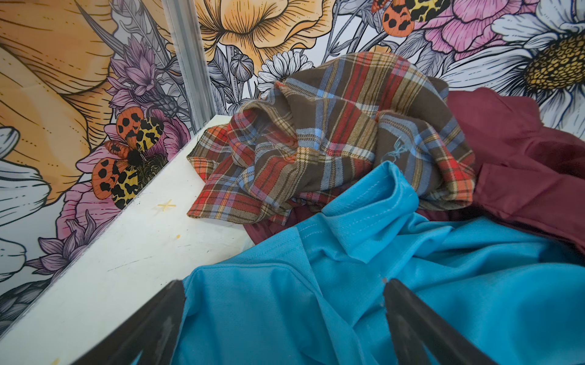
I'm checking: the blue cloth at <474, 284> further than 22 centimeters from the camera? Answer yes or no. no
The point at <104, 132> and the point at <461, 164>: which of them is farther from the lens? point at <104, 132>
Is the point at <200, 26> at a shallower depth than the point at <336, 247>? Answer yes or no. no
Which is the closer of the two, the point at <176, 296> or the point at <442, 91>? point at <176, 296>
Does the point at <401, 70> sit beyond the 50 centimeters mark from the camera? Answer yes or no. no
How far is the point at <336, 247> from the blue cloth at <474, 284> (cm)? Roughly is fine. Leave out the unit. 9
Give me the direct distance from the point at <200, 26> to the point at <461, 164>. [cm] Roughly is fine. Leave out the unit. 46
